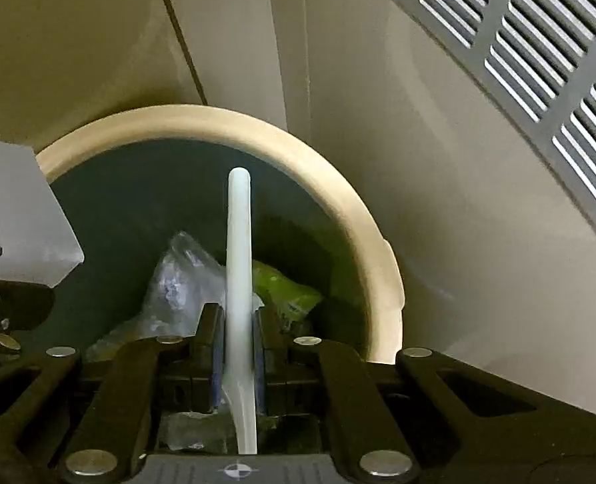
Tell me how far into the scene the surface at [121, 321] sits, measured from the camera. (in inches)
Roughly 18.6 inches from the viewpoint.
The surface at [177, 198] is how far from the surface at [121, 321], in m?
The distance is about 0.155 meters.
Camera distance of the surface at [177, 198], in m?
Around 0.404 meters.
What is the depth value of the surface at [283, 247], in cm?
Roughly 41.9 centimeters from the viewpoint.
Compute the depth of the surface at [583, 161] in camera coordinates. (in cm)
The depth is 16.7 centimeters.
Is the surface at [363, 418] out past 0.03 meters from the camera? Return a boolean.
true
